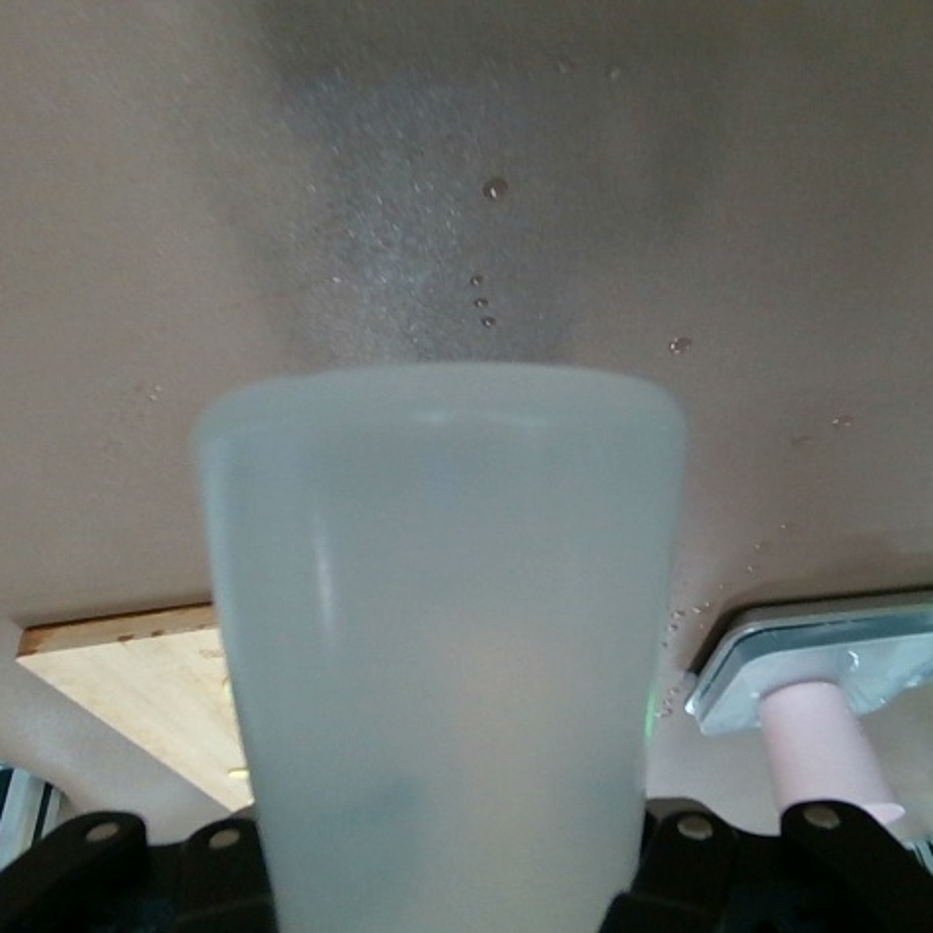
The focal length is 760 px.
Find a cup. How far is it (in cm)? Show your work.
Location: (825, 748)
Edge pixels: (773, 786), (869, 740)
Size in pixels = √((869 − 773)² + (786 − 740)²) = 106 px
True size ≈ 6.7 cm
Distance = focal length × true size ÷ size in pixels = 760 × 6.7 ÷ 106 = 48.0 cm
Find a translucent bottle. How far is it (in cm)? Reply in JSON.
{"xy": [441, 652], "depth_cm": 8.5}
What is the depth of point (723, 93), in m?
0.21
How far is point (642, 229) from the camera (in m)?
0.25
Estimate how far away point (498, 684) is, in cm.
8.6
